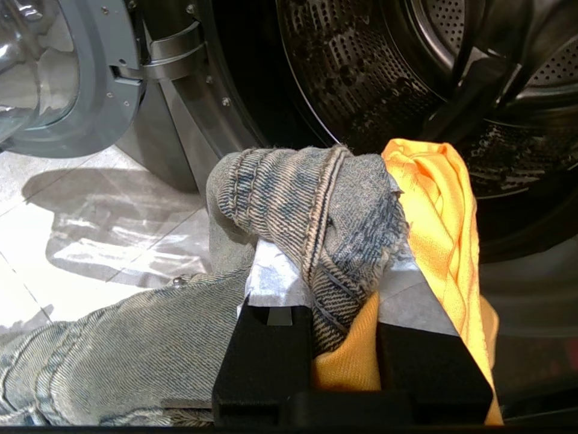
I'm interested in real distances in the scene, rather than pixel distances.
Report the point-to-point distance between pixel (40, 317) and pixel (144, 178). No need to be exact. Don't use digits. Four hundred two millimetres
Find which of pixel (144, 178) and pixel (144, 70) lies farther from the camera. Pixel (144, 178)
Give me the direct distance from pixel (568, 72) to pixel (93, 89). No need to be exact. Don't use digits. Seven hundred ninety-seven millimetres
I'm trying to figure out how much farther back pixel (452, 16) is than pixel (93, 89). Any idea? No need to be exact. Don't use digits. Two hundred sixty-three millimetres
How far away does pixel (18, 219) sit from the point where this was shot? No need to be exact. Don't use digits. Nine hundred seventy-seven millimetres
